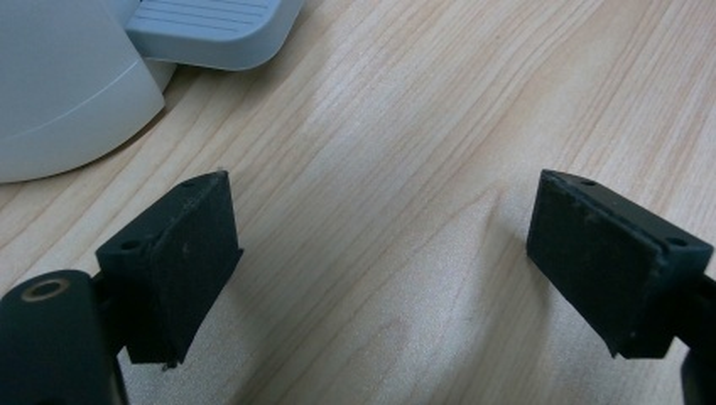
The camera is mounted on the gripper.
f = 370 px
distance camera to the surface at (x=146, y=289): 61 mm
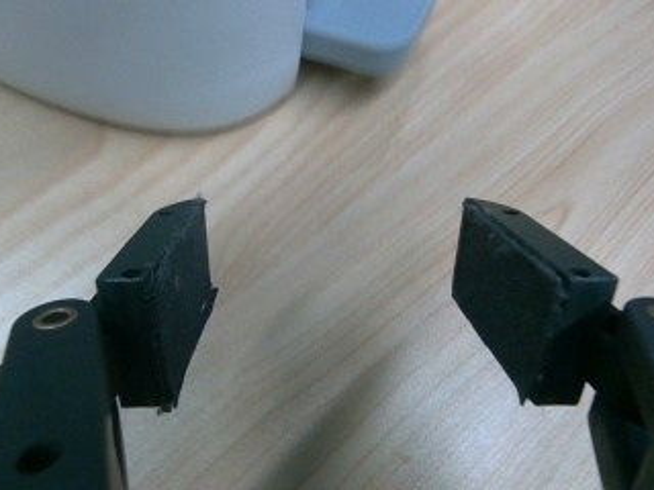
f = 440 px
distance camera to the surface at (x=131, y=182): 142 mm
